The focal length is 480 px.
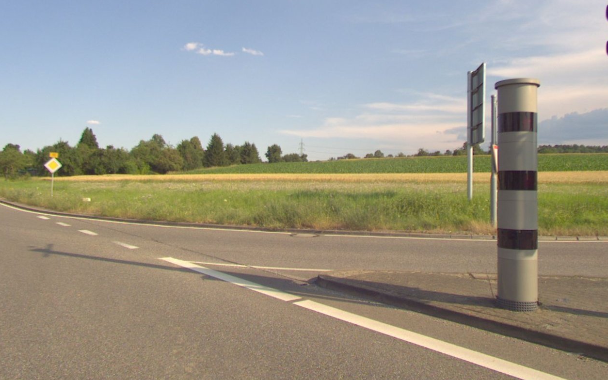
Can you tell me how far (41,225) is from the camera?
1526 cm

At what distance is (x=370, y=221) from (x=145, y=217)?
7516 millimetres

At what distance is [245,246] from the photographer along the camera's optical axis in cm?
1056

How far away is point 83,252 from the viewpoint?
381 inches

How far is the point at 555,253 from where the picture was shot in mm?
9622

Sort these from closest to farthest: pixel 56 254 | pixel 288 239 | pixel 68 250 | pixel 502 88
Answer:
pixel 502 88
pixel 56 254
pixel 68 250
pixel 288 239

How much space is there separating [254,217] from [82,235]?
463 centimetres

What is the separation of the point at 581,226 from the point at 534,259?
16.3 ft

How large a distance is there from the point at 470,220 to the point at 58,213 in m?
15.3

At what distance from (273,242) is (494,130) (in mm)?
6508

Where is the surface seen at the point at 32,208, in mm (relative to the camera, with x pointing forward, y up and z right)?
(22924, -816, -12725)

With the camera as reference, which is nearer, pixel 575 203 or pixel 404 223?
pixel 404 223

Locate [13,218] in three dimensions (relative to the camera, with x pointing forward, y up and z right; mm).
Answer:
(18006, -1020, -10695)

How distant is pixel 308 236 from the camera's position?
1251 cm

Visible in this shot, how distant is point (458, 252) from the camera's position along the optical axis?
9.67m

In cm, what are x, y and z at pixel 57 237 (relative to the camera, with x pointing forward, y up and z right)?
(1208, -114, -608)

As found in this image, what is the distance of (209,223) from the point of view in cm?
1478

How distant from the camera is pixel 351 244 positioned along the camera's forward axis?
11.0m

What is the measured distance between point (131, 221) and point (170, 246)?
6.15m

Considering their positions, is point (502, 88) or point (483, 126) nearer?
point (502, 88)

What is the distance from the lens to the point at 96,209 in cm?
1972

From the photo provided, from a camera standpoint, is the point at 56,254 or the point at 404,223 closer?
the point at 56,254

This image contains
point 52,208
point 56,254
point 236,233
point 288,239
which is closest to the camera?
point 56,254
